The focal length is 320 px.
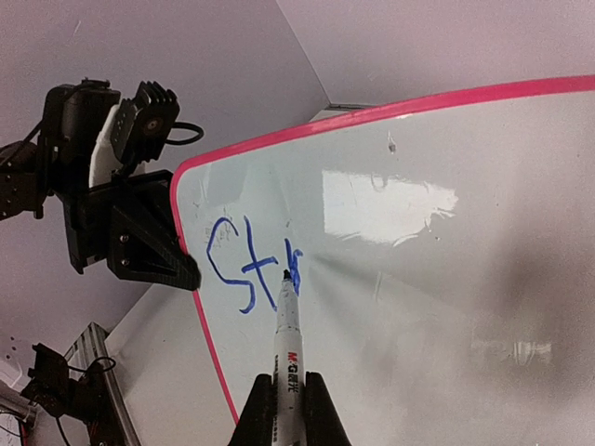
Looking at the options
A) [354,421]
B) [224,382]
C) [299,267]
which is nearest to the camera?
[354,421]

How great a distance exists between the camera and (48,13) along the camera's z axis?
356 millimetres

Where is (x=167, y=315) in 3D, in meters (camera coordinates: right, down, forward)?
(-0.213, 0.159, 0.513)

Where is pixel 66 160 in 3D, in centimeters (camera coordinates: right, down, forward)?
(-19.9, -5.6, 23.3)

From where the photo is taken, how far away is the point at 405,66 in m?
0.537

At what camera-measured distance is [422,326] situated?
12.7 cm

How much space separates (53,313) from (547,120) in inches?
29.15

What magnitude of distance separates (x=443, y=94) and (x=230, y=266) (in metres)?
0.143

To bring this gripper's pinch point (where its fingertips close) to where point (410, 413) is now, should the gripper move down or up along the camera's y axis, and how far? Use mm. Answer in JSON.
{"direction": "down", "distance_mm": 47}

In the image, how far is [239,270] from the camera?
18.0cm

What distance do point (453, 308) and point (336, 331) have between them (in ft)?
0.195

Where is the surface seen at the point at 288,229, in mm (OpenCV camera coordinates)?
(-1, 2, 155)

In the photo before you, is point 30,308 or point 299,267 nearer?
point 299,267

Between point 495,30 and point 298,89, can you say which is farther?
point 298,89

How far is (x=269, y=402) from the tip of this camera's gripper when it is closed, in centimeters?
2.0

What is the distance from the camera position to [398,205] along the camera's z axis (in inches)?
4.85

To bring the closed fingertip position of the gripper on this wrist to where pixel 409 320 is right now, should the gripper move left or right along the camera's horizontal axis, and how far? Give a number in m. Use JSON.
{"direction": "right", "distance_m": 0.050}

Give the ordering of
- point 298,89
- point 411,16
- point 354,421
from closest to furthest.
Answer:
point 354,421, point 411,16, point 298,89

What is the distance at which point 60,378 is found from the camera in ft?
1.153

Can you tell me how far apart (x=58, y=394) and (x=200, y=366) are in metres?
0.225

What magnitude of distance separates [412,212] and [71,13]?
62.0 centimetres

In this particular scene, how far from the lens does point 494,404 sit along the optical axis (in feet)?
0.371

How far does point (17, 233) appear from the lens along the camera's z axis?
42.8cm

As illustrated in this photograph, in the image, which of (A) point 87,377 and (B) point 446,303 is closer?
(B) point 446,303

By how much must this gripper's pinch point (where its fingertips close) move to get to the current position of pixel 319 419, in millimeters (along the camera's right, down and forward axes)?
(5, -2, -24)

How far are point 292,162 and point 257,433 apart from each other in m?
0.113

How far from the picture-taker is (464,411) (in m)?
0.122
